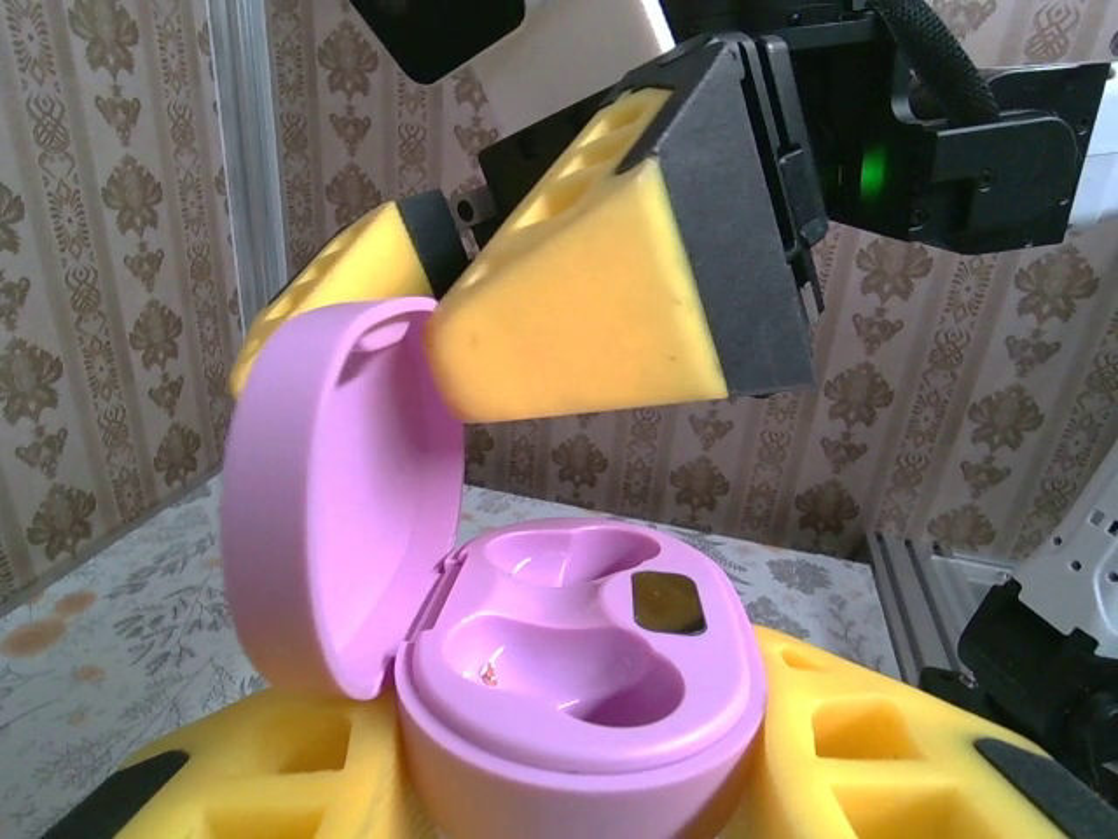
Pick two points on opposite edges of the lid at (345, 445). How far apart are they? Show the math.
Physical span ≈ 3.8 cm
Endpoints: (327, 692), (356, 304)
Span in pixels = √((356 − 327)² + (692 − 304)²) = 389 px
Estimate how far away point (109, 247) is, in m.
0.613
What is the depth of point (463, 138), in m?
0.694
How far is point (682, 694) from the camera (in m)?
0.066
